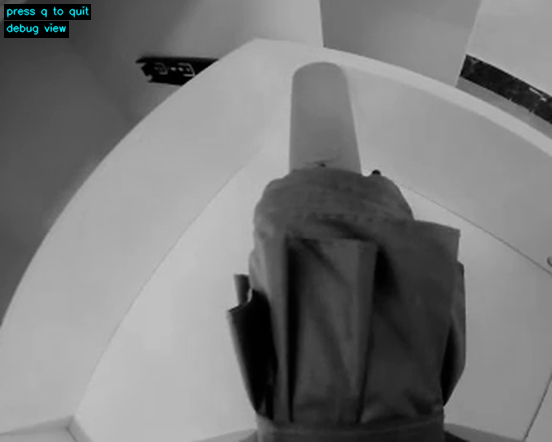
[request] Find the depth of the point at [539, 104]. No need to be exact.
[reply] Relative to the camera, the point at [539, 104] sits at a depth of 672 mm.
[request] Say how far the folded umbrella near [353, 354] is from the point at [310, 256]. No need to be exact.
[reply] Going straight from the folded umbrella near [353, 354] to the point at [310, 256] covers 30 mm.
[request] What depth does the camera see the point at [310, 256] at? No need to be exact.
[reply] The scene depth at the point at [310, 256] is 71 mm.
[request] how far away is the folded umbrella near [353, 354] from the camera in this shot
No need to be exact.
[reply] From the lens, the folded umbrella near [353, 354] is about 58 mm away.
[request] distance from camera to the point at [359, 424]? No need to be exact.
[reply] From the viewpoint of this photo, the point at [359, 424] is 52 mm away.
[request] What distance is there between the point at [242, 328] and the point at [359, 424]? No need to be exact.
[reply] The estimated distance from the point at [359, 424] to the point at [242, 328] is 43 mm.
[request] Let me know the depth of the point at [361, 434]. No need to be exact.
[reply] The scene depth at the point at [361, 434] is 50 mm.
